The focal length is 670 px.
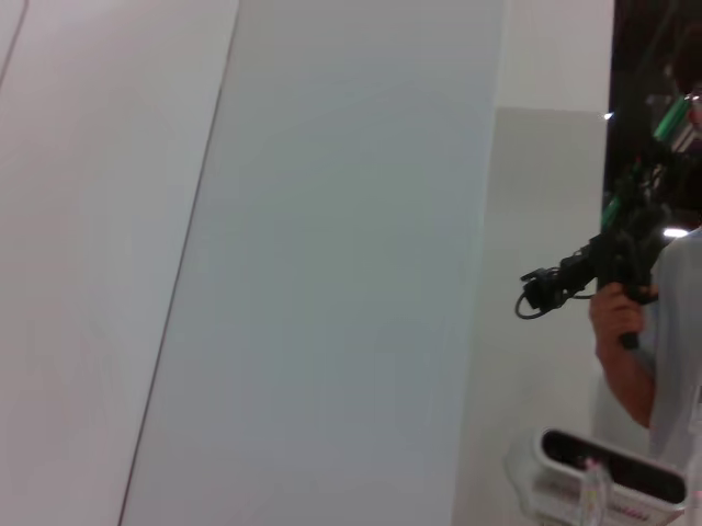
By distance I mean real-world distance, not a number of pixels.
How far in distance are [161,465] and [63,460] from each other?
0.158 metres

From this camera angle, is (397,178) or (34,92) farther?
(397,178)

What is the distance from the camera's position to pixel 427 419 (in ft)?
2.594

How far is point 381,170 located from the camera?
2.896 feet

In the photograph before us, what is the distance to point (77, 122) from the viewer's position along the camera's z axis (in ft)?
2.072

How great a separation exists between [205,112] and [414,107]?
281mm

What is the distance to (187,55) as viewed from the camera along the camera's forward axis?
838 millimetres

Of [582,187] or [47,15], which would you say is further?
[582,187]

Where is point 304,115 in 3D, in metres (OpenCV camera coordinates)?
(-0.053, -0.206, 0.912)

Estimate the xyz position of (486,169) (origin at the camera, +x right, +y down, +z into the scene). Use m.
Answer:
(0.187, -0.127, 0.875)

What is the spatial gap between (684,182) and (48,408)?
1288 millimetres

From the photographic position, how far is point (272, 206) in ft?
2.881

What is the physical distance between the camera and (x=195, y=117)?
2.872ft

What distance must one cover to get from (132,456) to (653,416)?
0.825 metres

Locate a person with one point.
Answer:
(647, 330)

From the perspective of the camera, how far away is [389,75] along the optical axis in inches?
36.28

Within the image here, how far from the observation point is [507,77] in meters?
2.022
